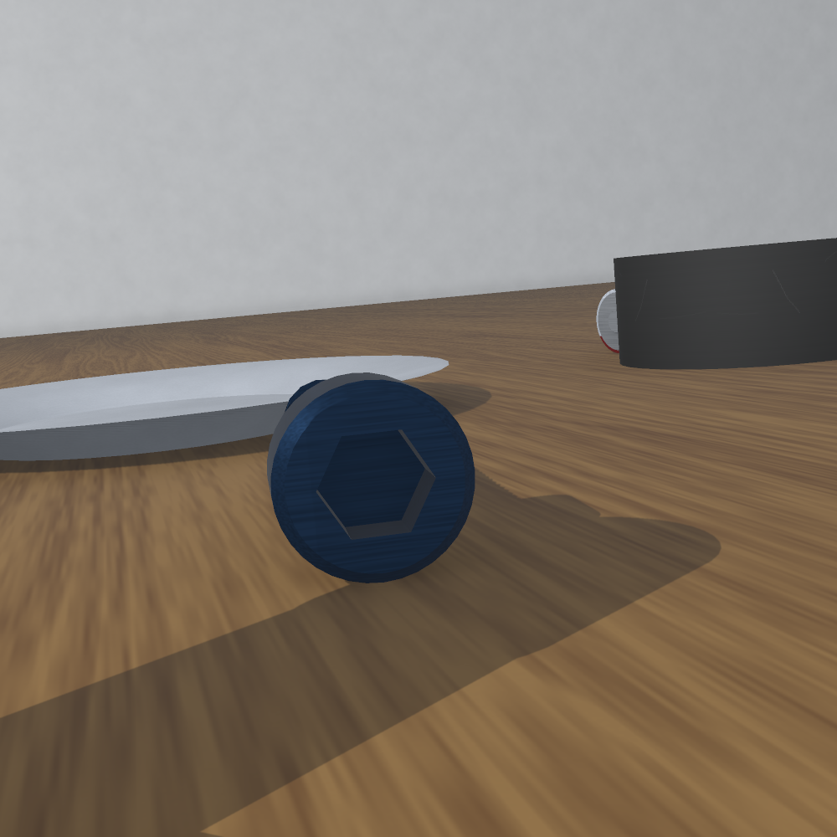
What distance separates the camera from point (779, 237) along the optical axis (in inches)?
123.39

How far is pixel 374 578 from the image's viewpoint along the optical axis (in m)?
0.16

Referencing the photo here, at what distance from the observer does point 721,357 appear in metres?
0.42

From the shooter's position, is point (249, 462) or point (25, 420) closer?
point (249, 462)

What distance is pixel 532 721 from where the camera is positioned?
0.10 meters

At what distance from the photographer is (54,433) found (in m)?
0.30

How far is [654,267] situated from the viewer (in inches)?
17.03

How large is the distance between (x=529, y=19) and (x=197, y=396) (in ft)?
8.70

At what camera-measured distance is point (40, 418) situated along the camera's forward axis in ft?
1.36

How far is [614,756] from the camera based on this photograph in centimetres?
9.6

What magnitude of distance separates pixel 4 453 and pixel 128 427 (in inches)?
2.02

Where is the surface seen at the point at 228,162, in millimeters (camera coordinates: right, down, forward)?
(-480, -648, 2642)

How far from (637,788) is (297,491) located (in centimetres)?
7.6

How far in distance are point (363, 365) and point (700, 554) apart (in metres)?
0.29

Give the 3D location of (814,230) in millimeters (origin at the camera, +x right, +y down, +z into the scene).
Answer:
(1204, -571, 3168)

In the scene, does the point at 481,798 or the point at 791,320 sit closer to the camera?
the point at 481,798

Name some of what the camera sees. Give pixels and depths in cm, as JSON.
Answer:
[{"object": "plate", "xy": [167, 401], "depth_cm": 44.3}]
